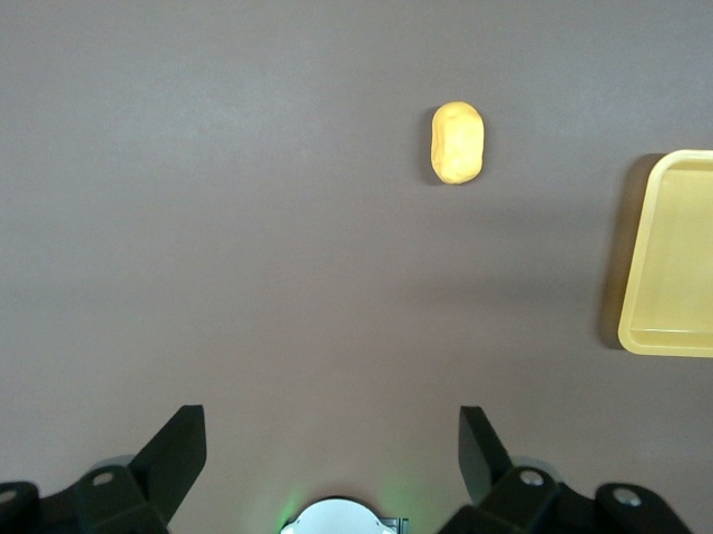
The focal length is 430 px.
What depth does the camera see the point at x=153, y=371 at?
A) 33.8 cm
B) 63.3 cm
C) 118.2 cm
B
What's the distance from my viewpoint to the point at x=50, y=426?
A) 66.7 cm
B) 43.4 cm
A
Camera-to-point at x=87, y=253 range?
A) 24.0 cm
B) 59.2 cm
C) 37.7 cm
B
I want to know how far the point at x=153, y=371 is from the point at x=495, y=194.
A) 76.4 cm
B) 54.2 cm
B
